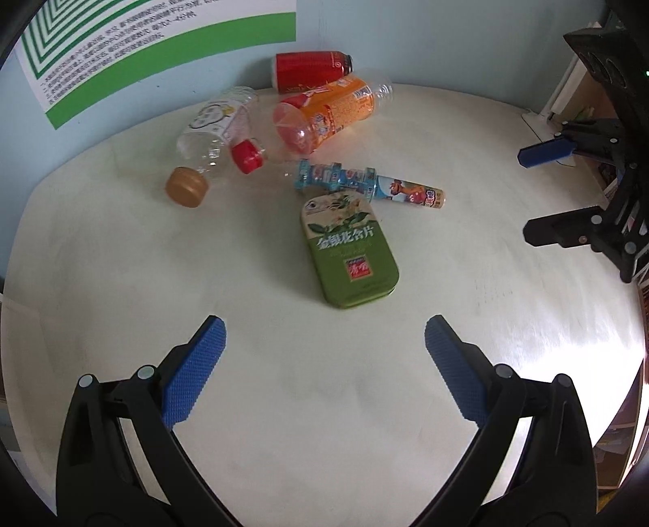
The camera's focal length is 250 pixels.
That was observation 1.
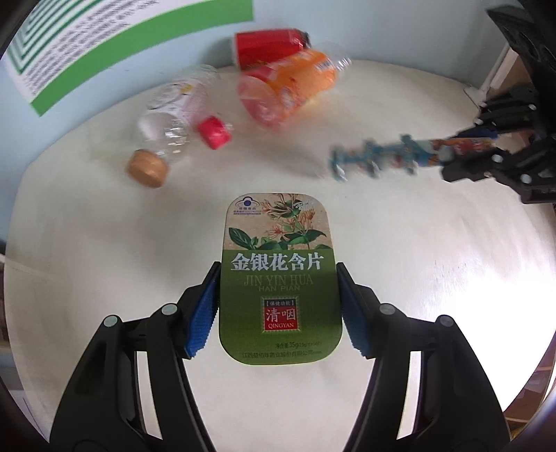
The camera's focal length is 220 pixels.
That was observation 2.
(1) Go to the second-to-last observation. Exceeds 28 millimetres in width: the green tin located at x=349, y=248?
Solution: Yep.
